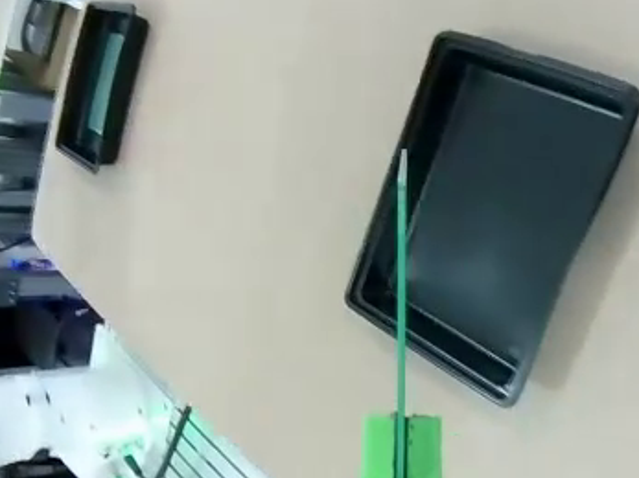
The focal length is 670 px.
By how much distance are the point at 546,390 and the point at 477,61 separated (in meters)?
0.207

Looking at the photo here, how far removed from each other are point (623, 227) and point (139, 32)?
0.548 meters

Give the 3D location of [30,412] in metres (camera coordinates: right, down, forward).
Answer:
(-0.392, 0.225, 0.803)

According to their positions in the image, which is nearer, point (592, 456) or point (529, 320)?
point (592, 456)

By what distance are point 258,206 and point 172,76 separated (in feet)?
0.668

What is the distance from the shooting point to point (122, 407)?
888mm

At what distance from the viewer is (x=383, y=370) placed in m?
0.452

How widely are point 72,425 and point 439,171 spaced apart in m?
0.660

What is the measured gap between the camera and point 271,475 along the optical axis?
53.0 cm

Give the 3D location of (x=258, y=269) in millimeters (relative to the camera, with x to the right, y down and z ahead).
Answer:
(-51, 25, 547)

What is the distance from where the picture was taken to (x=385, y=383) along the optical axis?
450mm

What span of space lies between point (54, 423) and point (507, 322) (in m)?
0.677

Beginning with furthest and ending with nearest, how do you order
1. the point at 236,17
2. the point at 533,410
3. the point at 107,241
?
the point at 107,241
the point at 236,17
the point at 533,410

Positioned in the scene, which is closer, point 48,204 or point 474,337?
point 474,337

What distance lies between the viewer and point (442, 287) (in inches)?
16.50

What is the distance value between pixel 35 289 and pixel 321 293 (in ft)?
5.987

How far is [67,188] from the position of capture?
32.34 inches

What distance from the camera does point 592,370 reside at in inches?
13.63

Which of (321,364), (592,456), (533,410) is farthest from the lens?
(321,364)

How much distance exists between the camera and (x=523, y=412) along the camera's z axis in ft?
1.230

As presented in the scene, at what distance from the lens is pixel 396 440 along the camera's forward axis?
0.419 ft

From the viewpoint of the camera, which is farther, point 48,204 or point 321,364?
point 48,204

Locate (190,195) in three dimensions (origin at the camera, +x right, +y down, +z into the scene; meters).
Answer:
(-0.124, -0.042, 0.622)
